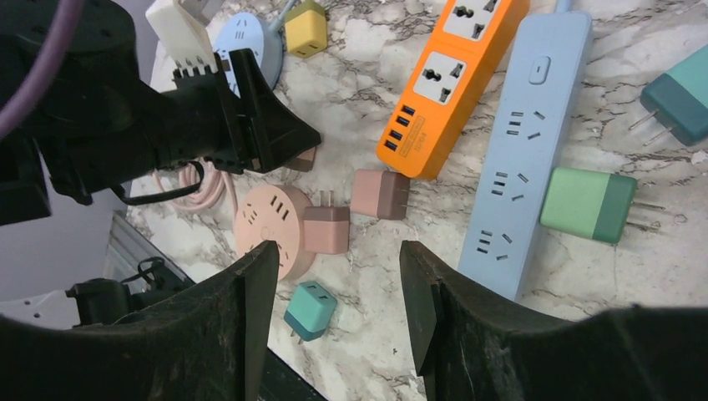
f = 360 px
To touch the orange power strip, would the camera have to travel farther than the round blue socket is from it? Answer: no
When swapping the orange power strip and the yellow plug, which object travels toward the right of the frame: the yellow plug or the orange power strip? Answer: the yellow plug
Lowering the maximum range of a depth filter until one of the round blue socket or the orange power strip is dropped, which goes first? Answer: the round blue socket
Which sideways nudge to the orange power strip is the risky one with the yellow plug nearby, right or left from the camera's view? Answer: left
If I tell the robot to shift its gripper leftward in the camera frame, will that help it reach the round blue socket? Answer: yes
